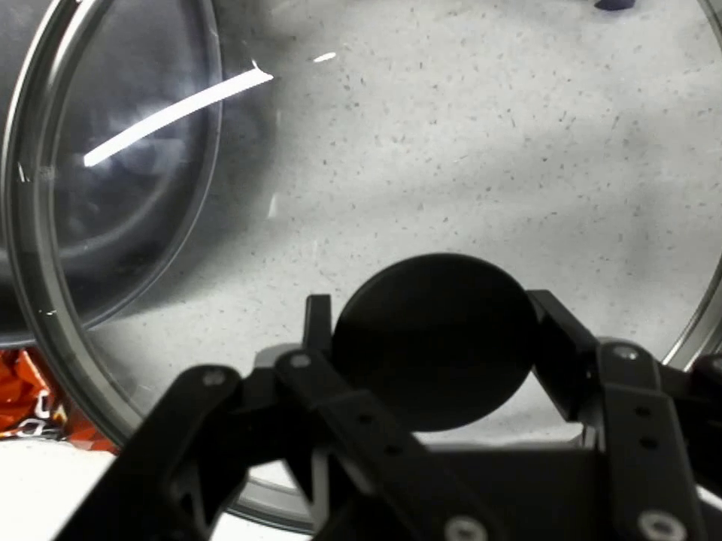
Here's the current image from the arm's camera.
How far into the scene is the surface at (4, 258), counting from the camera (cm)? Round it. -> 31 centimeters
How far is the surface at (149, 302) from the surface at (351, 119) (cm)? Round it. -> 17 centimeters
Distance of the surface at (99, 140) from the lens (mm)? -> 281 millimeters
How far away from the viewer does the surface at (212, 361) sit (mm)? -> 348 millimeters
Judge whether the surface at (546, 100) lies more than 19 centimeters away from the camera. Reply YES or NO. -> YES
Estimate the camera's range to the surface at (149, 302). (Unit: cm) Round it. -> 33 centimeters
